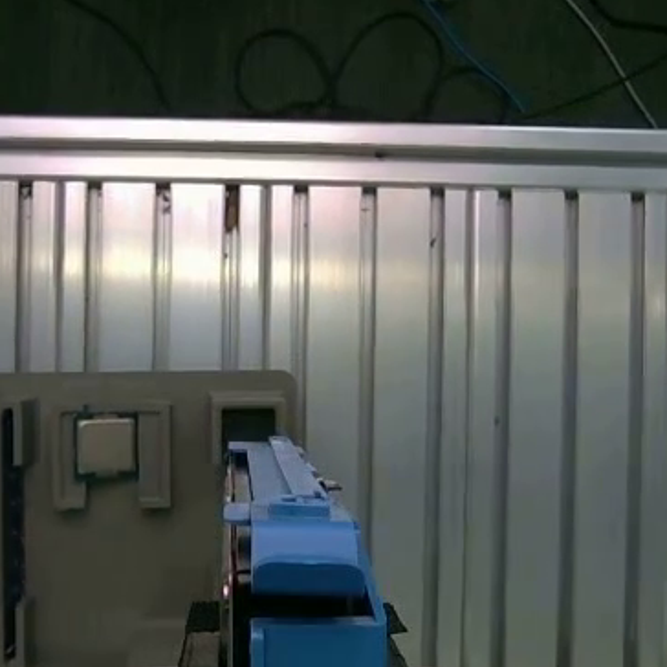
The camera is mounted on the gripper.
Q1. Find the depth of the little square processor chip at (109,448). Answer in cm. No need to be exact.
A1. 40cm

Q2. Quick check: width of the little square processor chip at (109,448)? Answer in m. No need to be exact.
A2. 0.03m

